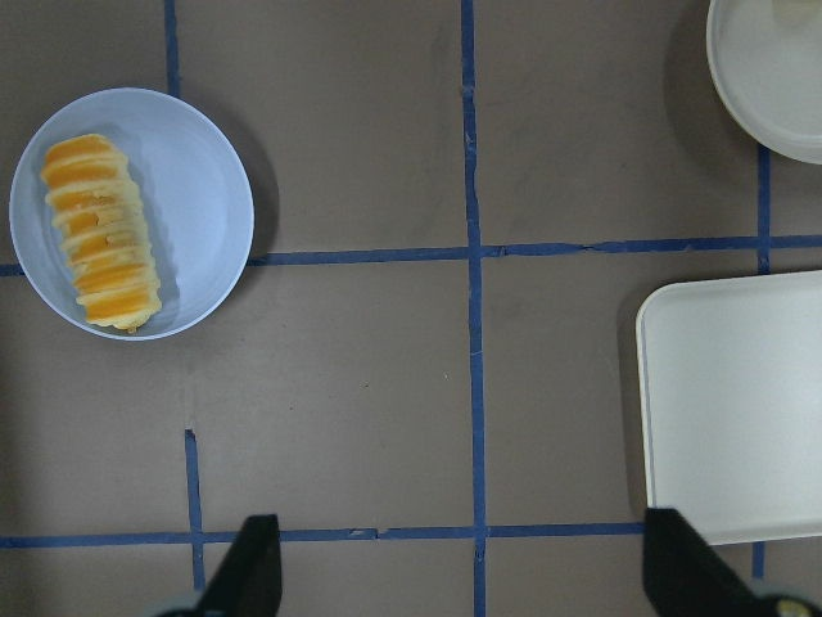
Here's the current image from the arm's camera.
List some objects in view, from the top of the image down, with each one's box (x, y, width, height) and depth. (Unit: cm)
- white round bowl: [706, 0, 116, 163]; 46.9 cm
- white round bowl: [9, 89, 244, 252]; 49.6 cm
- yellow bread roll: [41, 134, 121, 199]; 45.7 cm
- white rectangular tray: [637, 271, 185, 273]; 49.1 cm

